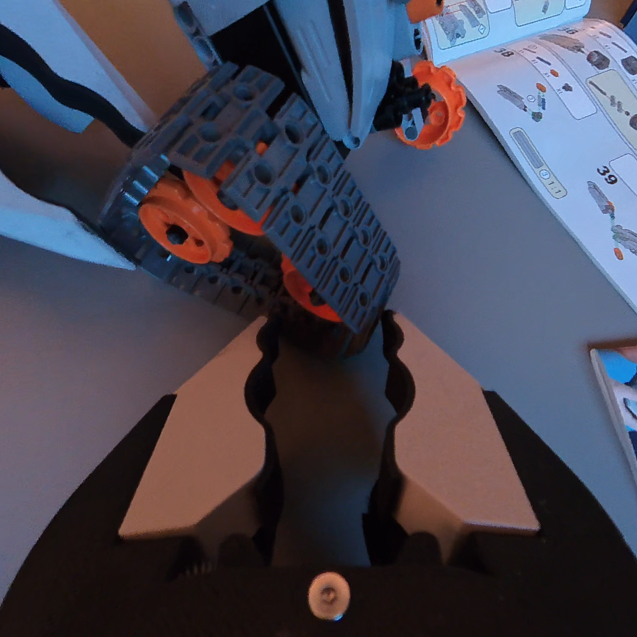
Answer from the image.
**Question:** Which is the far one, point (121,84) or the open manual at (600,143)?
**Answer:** the open manual at (600,143)

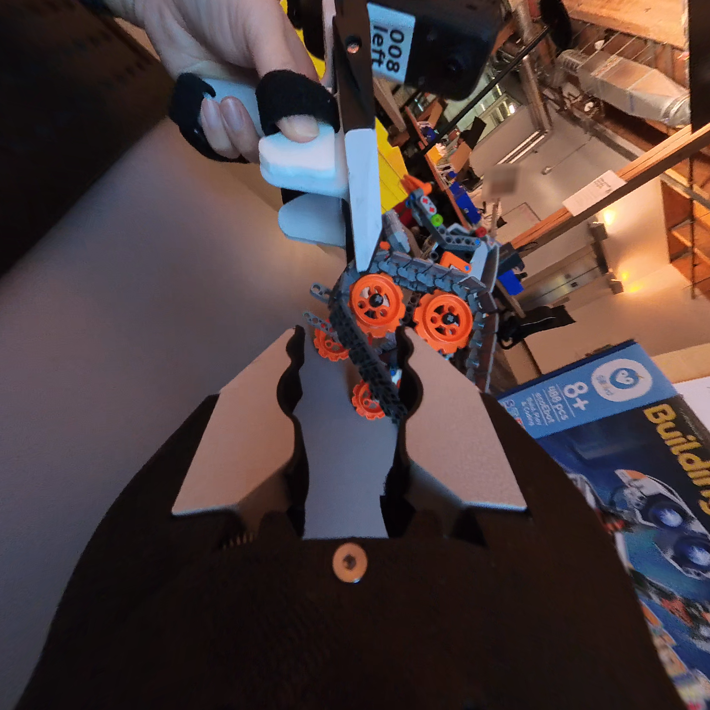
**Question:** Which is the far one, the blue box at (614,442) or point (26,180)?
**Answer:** the blue box at (614,442)

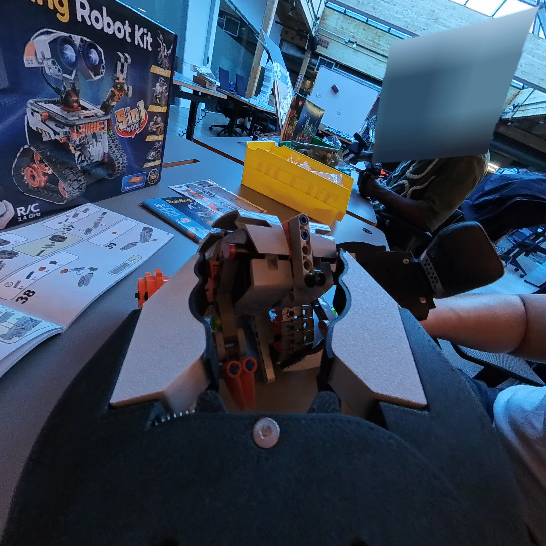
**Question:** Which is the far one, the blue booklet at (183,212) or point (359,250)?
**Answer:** the blue booklet at (183,212)

